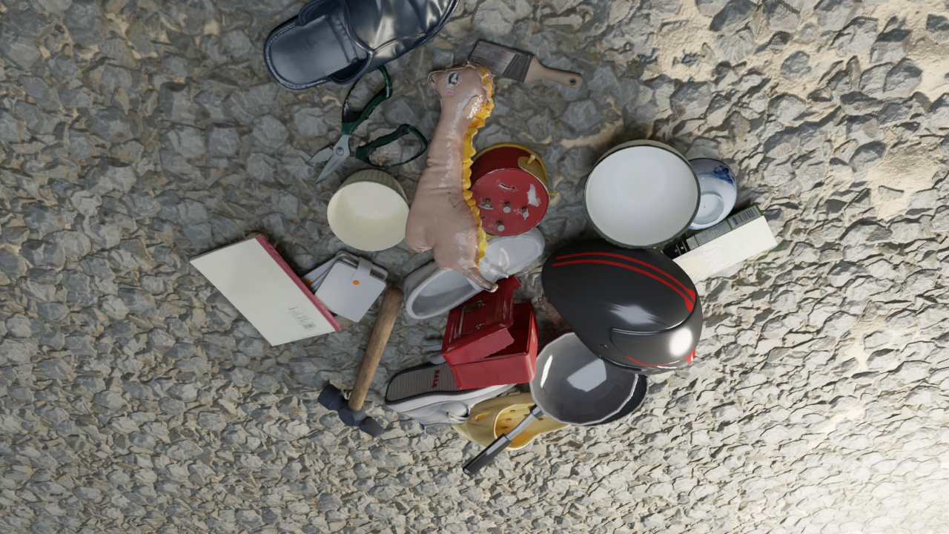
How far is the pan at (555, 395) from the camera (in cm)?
113.7
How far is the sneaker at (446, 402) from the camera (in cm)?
119.6
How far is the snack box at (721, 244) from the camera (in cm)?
102.2
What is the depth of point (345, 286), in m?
1.048
